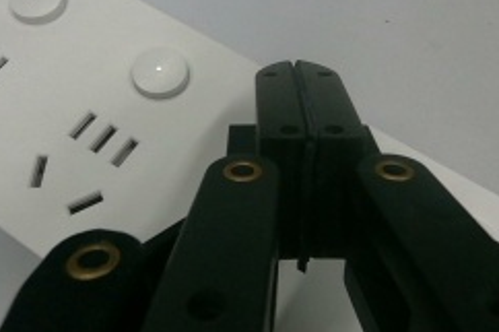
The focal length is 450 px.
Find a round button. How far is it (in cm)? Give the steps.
Location: (38, 1)
Endpoints: (9, 1), (64, 1)
Size in pixels = 64 - 9 = 55 px
True size ≈ 1.5 cm
Distance from the camera = focal length * true size / size in pixels = 450 * 1.5 / 55 = 12.3 cm
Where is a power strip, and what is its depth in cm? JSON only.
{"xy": [56, 100], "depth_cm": 10.9}
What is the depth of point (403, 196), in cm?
6.9
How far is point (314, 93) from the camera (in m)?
0.097
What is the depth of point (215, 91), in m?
0.113
